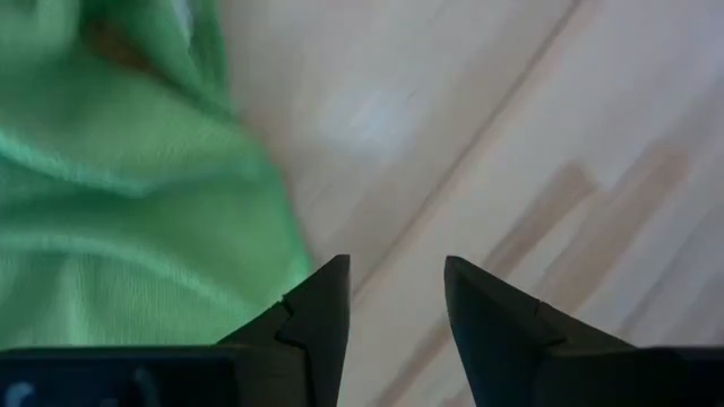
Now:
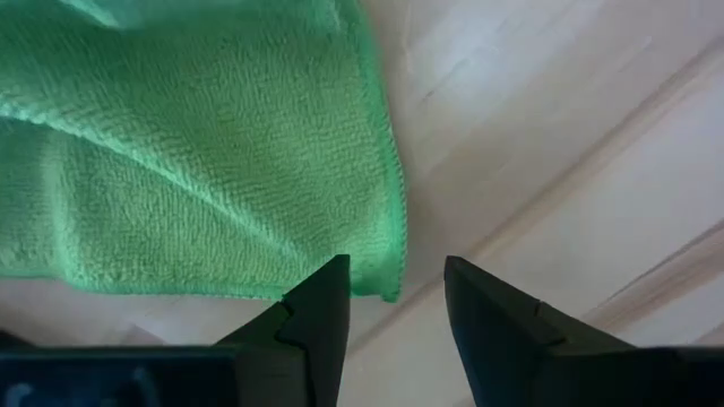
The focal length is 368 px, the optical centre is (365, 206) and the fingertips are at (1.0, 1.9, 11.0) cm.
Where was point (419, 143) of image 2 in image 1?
[314, 227]
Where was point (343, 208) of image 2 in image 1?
[270, 275]
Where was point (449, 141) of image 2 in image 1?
[332, 224]
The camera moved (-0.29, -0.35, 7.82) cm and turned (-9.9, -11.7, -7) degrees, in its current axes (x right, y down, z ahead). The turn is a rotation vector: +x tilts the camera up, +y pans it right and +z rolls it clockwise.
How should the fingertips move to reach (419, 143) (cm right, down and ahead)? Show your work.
Match in image 1: (314, 227)
Lens distortion: small
Without the rotation = (314, 227) rotated by (9.9, 11.7, 7) degrees = (391, 161)
Shift in x = 391 − 419 = -28 px
Pixels from centre = 391 − 365 = 26 px
Depth = (focal length × move right − pixels from centre × move ahead) / shift = (368 × (-0.29) − 26 × 7.82) / (-28) = (-106.72 − 203.32) / (-28) = -310.04 / (-28) = 11.1 cm
Right of the camera = (x − centre x) × depth / focal length = (419 − 365) × 11.1 / 368 = 1.6 cm
Down from the camera = (y − centre y) × depth / focal length = (143 − 206) × 11.1 / 368 = -1.9 cm
Offset = (right, down, depth) − fingertips = (1.6, -1.9, 11.1) − (1.0, 1.9, 11.0) = (0.6, -3.8, 0.1) cm
Between the fingers? no
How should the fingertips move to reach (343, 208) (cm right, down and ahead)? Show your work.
Match in image 1: (270, 275)
Lens distortion: small
Without the rotation = (270, 275) rotated by (9.9, 11.7, 7) degrees = (344, 202)
Shift in y = 202 − 208 = -6 px, too small to triangulate
Depth ≈ 11.7 cm
Right of the camera = (x − centre x) × depth / focal length = (343 − 365) × 11.7 / 368 = -0.7 cm
Down from the camera = (y − centre y) × depth / focal length = (208 − 206) × 11.7 / 368 = 0.1 cm
Offset = (right, down, depth) − fingertips = (-0.7, 0.1, 11.7) − (1.0, 1.9, 11.0) = (-1.7, -1.8, 0.7) cm
Between the fingers? maybe
